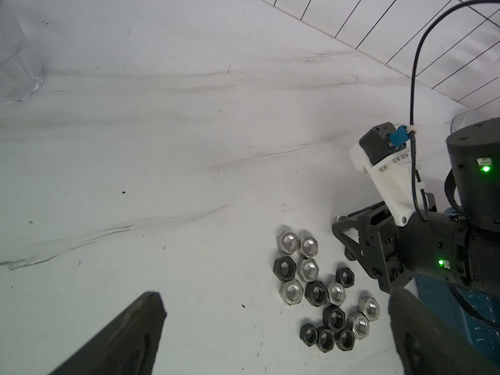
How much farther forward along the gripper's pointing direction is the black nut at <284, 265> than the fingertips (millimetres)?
140mm
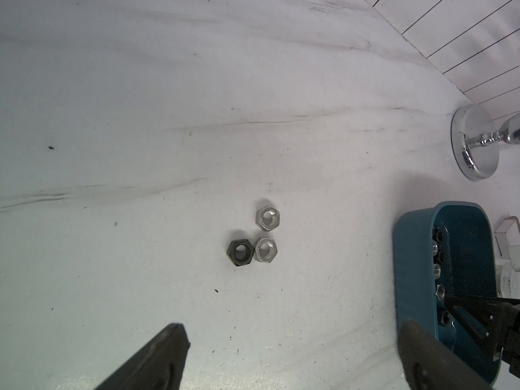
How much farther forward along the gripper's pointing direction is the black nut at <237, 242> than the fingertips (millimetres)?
122mm
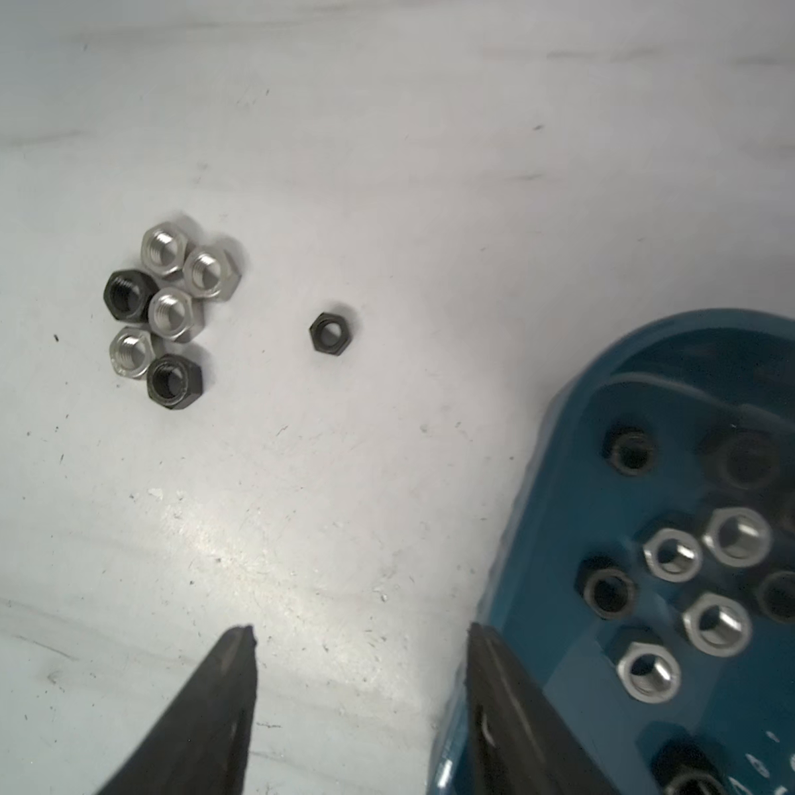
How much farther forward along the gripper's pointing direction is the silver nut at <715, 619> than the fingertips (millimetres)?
68mm
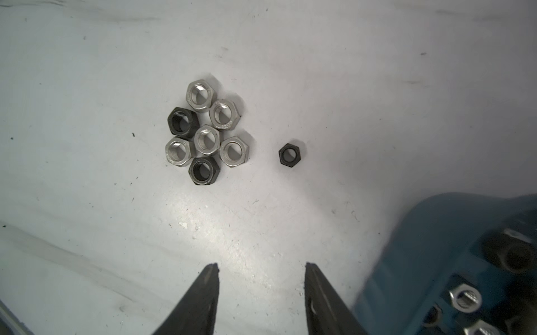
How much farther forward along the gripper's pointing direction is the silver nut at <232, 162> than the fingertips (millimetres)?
88mm
